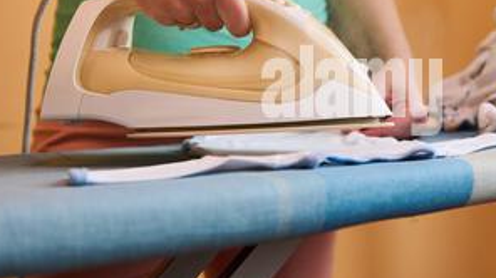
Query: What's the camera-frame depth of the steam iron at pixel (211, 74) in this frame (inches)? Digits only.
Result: 41.2
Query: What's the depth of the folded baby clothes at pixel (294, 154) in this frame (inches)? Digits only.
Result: 35.1
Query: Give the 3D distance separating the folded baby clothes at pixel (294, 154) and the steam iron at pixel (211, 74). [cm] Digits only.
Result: 18.4
